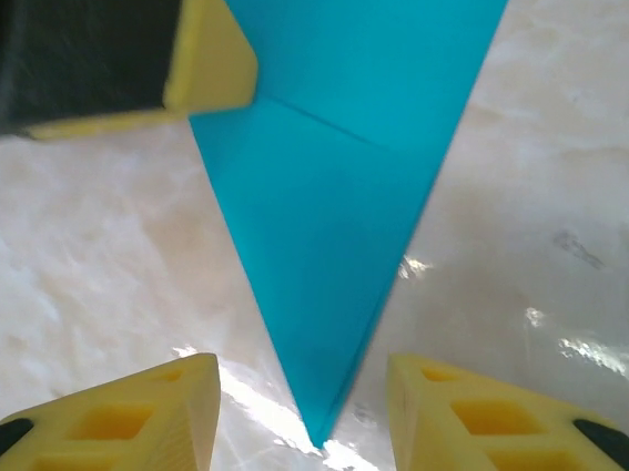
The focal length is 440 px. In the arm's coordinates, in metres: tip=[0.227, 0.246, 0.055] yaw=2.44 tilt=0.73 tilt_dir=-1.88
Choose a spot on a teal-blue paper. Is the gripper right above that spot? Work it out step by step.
Teal-blue paper: at (368, 32)
Going straight down, the gripper lands at: (352, 351)
Error right in the image ≈ 0.011 m
Error up in the image ≈ 0.108 m
Image right, in the arm's axes = (cos(yaw), sin(yaw)) = (cos(2.44), sin(2.44)) = (-0.764, 0.645)
Image up, in the arm's axes = (-sin(yaw), cos(yaw)) = (-0.645, -0.764)
Move = error right × image right + error up × image up = 0.011 × (-0.764, 0.645) + 0.108 × (-0.645, -0.764) = (-0.078, -0.075) m
Target = tip + move = (0.227, 0.246) + (-0.078, -0.075) = (0.149, 0.171) m
Distance to move = √((-0.078)² + (-0.075)²) = 0.108 m
Lined up (within 0.02 m)? 0.108 ≥ 0.02, so no
